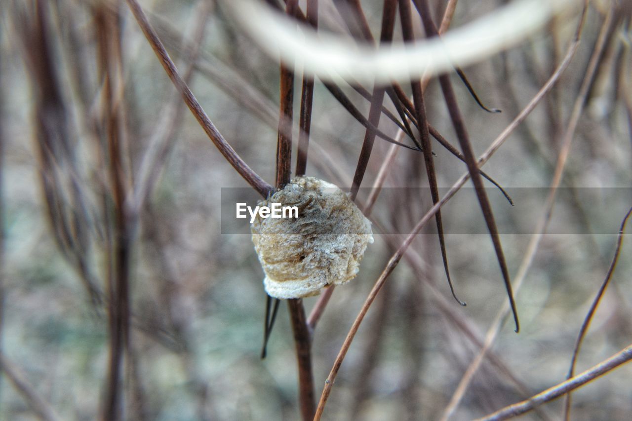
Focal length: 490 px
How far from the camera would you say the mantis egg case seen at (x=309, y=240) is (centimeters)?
Close to 10.5 cm.

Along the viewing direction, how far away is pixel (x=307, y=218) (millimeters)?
It's roughly 104 mm from the lens.

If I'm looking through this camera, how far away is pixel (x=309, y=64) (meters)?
About 0.099 m from the camera.

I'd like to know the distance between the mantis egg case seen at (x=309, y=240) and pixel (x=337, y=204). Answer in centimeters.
Close to 1.0 cm.

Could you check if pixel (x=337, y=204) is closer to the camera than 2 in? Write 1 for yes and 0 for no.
0

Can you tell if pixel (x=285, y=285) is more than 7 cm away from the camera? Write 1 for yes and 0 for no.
1

